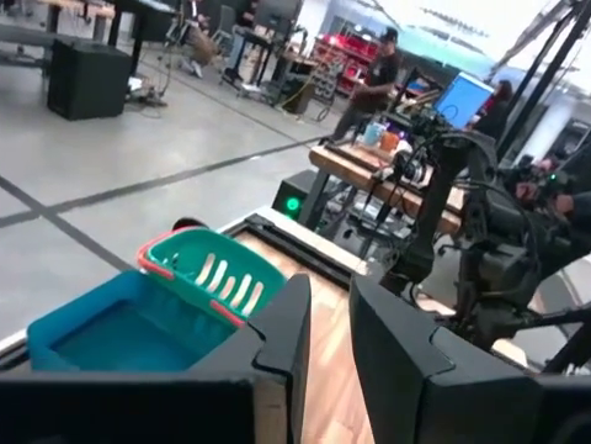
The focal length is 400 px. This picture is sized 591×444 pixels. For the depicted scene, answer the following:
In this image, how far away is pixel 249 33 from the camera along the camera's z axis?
5.806 meters

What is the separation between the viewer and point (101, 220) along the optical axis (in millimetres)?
2240

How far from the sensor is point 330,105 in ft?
19.257

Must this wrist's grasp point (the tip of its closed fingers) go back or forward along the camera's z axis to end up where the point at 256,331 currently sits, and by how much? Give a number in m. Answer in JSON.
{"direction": "back", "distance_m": 0.036}

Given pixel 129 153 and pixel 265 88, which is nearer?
pixel 129 153

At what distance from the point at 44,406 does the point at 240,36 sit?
21.518ft

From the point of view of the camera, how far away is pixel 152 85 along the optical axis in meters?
4.369

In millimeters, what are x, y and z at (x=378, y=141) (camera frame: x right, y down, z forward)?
(483, -468, 2319)

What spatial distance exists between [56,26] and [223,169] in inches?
70.93

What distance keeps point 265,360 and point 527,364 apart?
41.01 inches

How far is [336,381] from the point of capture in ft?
2.159

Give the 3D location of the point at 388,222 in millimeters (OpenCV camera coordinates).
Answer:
(695, 5, 2982)

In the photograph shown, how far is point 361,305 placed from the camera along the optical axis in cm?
8.8

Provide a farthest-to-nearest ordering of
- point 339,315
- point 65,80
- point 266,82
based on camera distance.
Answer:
point 266,82, point 65,80, point 339,315

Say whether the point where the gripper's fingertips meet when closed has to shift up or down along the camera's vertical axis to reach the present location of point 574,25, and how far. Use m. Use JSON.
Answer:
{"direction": "up", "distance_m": 0.757}

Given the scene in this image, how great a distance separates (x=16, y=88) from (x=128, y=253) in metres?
2.341

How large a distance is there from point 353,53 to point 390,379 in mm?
5849

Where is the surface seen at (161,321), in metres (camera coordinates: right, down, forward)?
(-0.205, 0.152, 0.612)

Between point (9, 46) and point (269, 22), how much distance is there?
334.5cm

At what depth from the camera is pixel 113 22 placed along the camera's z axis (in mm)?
3701

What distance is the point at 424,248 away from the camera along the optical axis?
2.685 ft

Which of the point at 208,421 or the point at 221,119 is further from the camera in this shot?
the point at 221,119

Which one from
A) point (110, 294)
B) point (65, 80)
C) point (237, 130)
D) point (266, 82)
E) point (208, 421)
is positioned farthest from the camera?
point (266, 82)

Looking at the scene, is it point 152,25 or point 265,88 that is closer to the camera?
point 152,25

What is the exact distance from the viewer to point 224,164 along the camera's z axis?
3.671 m

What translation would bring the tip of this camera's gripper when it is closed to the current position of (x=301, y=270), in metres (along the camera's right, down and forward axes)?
(0.002, 0.091, 0.807)

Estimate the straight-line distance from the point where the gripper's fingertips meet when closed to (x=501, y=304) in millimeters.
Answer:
630
